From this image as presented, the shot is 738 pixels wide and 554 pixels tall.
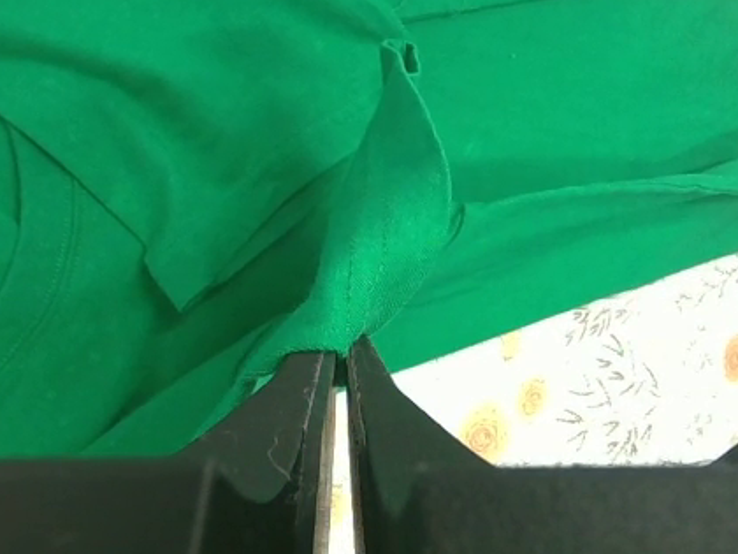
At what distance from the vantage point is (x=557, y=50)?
1.326 ft

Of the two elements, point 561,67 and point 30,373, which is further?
point 561,67

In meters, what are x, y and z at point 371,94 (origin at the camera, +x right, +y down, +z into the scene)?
(0.001, -0.084, 0.317)

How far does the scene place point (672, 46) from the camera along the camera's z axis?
0.466m

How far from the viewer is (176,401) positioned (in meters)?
0.269

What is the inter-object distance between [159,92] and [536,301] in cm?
24.1

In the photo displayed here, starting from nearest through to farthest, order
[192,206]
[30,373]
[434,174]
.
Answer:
1. [434,174]
2. [30,373]
3. [192,206]

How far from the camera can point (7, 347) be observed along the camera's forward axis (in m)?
0.243

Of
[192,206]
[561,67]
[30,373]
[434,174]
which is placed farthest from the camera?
[561,67]

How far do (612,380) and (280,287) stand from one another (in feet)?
0.817

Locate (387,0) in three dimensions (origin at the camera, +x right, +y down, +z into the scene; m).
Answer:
(0.009, -0.134, 0.333)

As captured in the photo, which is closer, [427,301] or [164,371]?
[164,371]

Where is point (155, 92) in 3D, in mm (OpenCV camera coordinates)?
(-84, -73, 266)

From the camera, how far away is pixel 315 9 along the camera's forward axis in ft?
0.989

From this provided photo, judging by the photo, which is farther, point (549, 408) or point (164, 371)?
point (549, 408)

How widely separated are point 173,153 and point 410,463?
0.220 meters

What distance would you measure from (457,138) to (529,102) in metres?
0.059

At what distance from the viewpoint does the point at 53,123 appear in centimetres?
24.8

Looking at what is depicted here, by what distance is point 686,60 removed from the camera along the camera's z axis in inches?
18.73

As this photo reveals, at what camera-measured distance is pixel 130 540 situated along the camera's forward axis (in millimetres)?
31

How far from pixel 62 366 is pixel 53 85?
105mm

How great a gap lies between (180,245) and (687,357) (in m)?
0.381

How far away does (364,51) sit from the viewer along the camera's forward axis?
1.027ft
